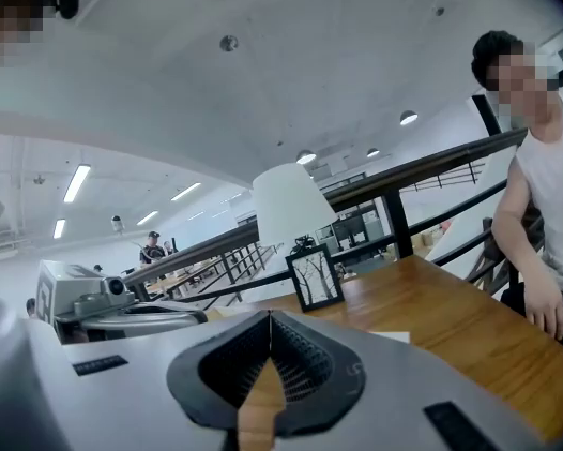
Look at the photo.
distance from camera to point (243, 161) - 3.65 metres
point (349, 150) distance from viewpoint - 5.63 metres
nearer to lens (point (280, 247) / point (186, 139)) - point (186, 139)
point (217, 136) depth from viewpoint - 2.66 metres
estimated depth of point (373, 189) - 0.49 metres
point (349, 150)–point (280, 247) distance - 4.45 metres
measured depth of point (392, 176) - 0.47 metres
